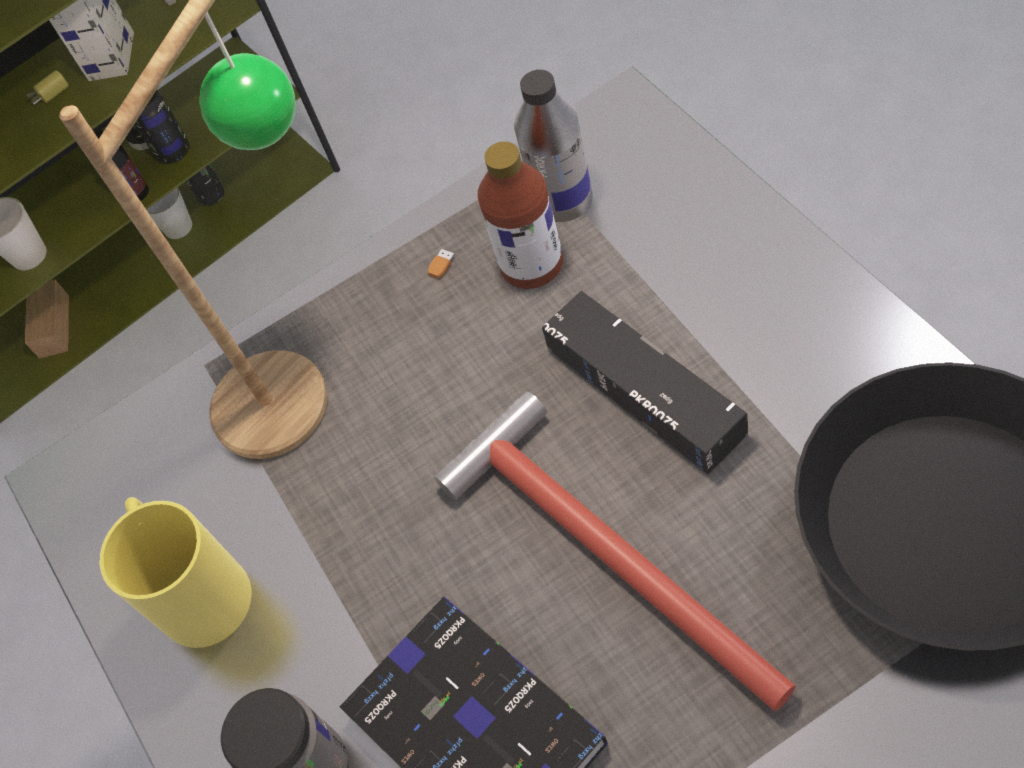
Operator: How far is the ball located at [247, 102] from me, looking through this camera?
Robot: Maybe 0.91m.
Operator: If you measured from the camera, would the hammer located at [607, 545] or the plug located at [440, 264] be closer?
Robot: The nearer one is the hammer.
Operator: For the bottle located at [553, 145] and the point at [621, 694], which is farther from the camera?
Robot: The bottle located at [553, 145], it's more distant.
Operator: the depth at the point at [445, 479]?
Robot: 1.06m from the camera.
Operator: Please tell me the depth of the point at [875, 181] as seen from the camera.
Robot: The depth is 2.11m.
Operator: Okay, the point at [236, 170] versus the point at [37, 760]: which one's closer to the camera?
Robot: the point at [37, 760]
